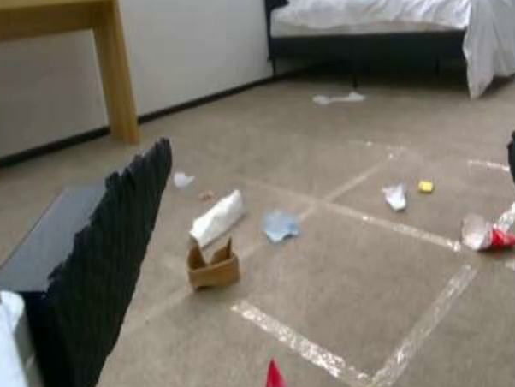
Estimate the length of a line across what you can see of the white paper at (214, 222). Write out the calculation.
Actual size: about 22.0 cm
Edge pixels: (195, 238), (242, 200)
Apparent size = sqrt((242 - 195)^2 + (238 - 200)^2) = 60 px
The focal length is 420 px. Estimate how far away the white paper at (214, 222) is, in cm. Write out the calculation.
Depth = focal length * actual size / apparent size = 420 * 22.0 / 60 = 154.0 cm
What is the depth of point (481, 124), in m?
2.133
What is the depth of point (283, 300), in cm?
107.6
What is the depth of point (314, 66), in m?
4.124
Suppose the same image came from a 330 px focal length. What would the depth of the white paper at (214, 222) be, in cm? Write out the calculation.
Depth = focal length * actual size / apparent size = 330 * 22.0 / 60 = 121.0 cm
